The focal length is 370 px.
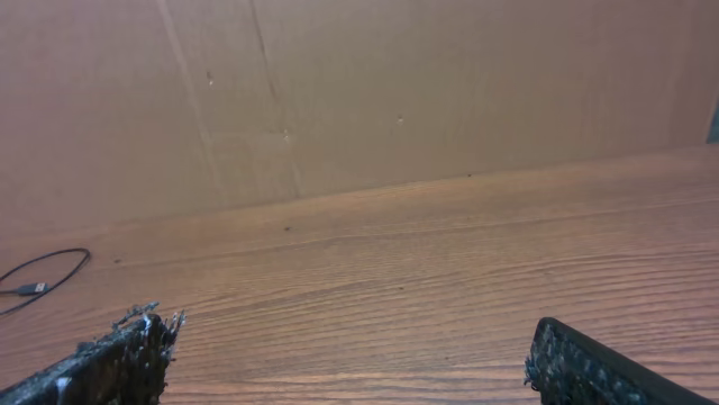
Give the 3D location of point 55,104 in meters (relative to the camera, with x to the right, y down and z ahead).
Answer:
(-0.516, -0.165, 0.619)

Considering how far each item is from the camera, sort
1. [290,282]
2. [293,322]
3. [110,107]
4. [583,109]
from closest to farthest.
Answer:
1. [293,322]
2. [290,282]
3. [583,109]
4. [110,107]

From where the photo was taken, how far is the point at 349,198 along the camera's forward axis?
615mm

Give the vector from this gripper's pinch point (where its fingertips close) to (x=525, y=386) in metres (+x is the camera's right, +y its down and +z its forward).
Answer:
(0.125, 0.102, 0.172)

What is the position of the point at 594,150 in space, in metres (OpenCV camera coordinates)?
(0.385, -0.082, 0.584)

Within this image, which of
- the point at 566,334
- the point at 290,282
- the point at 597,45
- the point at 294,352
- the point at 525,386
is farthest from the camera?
the point at 597,45

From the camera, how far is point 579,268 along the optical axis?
36.7cm

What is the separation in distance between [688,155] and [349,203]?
1.687ft

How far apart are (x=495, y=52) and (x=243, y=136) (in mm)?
422

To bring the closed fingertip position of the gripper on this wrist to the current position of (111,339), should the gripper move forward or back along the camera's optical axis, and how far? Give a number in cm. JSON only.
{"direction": "back", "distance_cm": 2.1}

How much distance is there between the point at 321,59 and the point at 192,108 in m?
0.234

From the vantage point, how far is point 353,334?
1.124 feet

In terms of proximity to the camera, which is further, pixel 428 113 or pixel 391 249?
pixel 428 113

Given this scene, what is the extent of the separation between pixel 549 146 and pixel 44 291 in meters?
0.791

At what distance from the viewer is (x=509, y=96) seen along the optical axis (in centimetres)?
56.0

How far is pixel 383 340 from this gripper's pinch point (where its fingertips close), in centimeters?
25.3

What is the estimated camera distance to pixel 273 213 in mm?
618

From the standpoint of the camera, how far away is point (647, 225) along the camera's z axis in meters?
0.408

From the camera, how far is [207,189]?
665mm

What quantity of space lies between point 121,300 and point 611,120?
0.749 meters

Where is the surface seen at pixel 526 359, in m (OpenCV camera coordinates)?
(0.134, 0.125, 0.286)

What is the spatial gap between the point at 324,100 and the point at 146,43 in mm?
291

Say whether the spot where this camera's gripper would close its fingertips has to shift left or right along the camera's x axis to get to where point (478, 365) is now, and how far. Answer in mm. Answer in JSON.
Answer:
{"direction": "right", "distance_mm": 97}

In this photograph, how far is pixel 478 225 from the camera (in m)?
0.470

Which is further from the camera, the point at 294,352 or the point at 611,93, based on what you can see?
the point at 611,93

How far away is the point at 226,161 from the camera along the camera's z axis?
639 millimetres

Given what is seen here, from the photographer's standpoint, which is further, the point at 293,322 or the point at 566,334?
the point at 293,322
